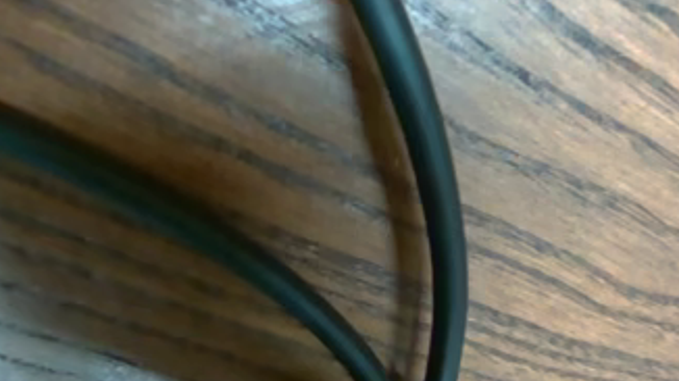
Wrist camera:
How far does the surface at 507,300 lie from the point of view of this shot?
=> 3.5 in
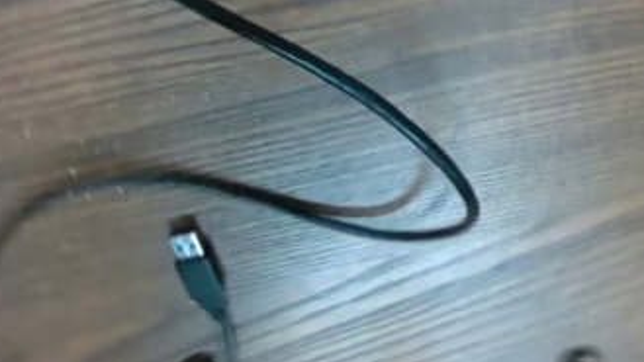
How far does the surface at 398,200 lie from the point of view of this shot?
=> 11.0 in
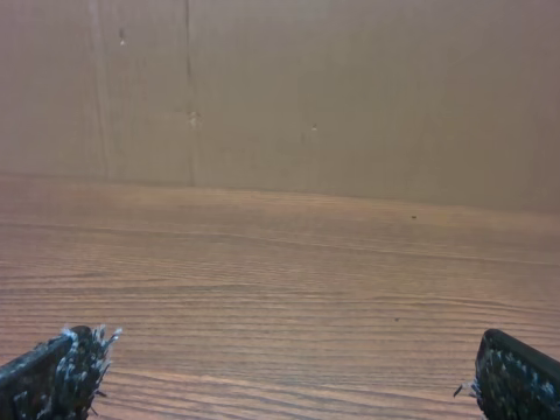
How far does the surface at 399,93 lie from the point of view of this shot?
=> 22.4 in
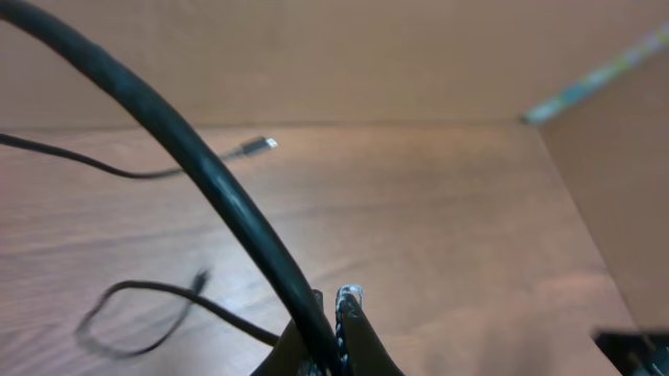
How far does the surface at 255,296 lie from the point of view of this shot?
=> 18.6 in
